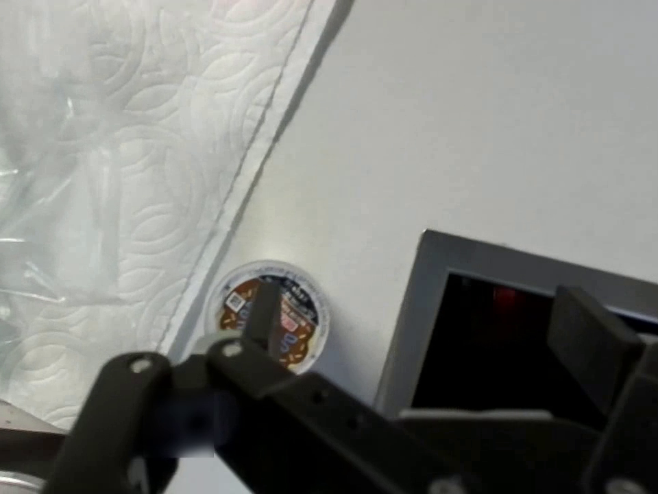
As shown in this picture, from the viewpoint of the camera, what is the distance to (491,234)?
23.7 centimetres

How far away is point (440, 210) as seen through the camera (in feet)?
0.77

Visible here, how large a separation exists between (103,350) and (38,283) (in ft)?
0.14

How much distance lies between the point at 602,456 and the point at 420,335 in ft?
0.55

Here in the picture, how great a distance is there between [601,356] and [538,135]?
12.7cm

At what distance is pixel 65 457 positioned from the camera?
0.267 ft

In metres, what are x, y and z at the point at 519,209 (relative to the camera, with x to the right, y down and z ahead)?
(0.088, -0.017, 0.235)

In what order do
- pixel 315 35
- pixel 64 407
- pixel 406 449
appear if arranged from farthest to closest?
pixel 64 407
pixel 315 35
pixel 406 449

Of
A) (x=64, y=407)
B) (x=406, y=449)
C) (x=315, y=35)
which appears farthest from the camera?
(x=64, y=407)

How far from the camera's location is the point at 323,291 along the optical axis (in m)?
0.24

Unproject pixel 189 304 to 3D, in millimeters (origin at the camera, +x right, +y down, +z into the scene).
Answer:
(-67, 28, 239)

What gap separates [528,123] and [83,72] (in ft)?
0.66

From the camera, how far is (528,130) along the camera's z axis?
0.752ft

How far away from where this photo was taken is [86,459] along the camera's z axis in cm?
8.1

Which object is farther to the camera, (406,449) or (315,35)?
(315,35)

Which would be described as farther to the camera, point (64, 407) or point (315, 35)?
point (64, 407)

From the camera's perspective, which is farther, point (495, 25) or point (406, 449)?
point (495, 25)

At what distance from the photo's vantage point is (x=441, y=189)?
0.23 m

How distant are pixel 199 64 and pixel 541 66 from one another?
0.15 meters

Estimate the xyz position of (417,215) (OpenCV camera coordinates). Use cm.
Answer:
(4.1, -1.5, 23.5)

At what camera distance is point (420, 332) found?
243mm

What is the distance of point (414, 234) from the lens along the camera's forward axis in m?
0.24

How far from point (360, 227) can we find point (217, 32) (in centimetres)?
10.8
